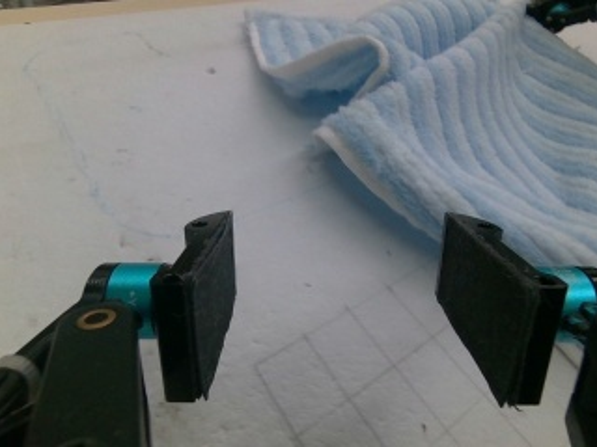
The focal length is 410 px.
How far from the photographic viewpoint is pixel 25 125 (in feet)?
0.62

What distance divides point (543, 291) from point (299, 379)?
0.265 ft

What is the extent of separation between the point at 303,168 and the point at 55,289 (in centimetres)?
11.5

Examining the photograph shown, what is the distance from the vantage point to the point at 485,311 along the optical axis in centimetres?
8.1

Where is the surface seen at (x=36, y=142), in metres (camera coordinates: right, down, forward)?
(-0.119, -0.037, 0.182)

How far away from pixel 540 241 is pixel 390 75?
10.7 cm

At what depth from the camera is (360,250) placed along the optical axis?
0.17 m

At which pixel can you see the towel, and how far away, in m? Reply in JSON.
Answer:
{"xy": [536, 131], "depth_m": 0.225}

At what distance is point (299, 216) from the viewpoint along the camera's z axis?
17.4cm

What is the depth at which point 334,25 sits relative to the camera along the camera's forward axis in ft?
0.93

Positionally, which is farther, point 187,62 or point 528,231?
point 187,62

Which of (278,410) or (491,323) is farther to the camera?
(278,410)

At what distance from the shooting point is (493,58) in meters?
0.23

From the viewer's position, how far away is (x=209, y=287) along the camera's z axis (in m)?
0.08

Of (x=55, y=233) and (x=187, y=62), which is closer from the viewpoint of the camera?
(x=55, y=233)

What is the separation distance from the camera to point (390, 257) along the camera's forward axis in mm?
166

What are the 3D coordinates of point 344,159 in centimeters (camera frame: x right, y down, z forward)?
(2.0, -2.8, 17.8)

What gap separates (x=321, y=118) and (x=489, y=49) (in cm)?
10.2
